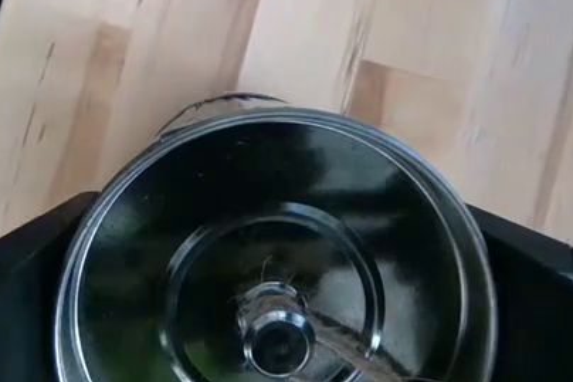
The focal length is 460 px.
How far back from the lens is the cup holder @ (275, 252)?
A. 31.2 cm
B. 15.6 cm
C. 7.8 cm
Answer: C.
